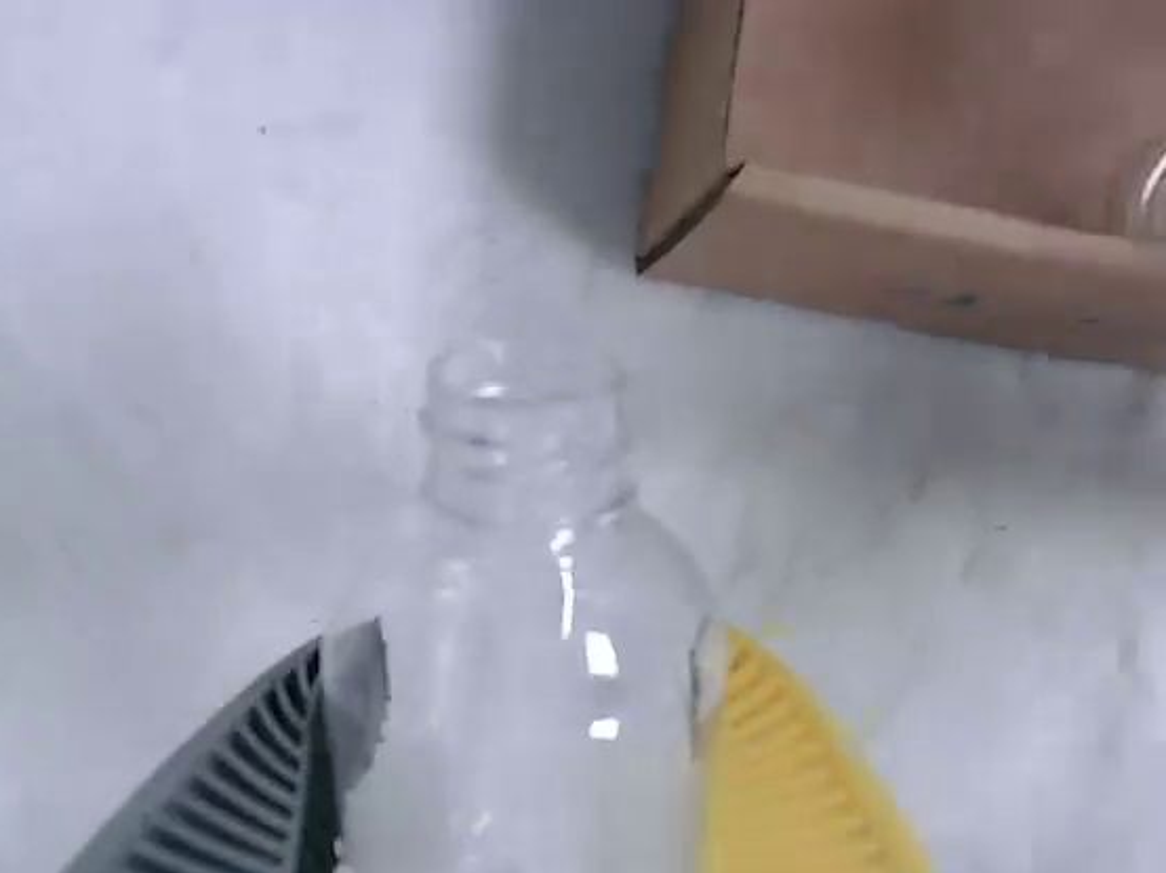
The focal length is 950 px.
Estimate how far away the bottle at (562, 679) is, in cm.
10.2
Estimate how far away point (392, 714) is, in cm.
10.2
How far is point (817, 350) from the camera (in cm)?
17.6
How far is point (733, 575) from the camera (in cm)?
17.8
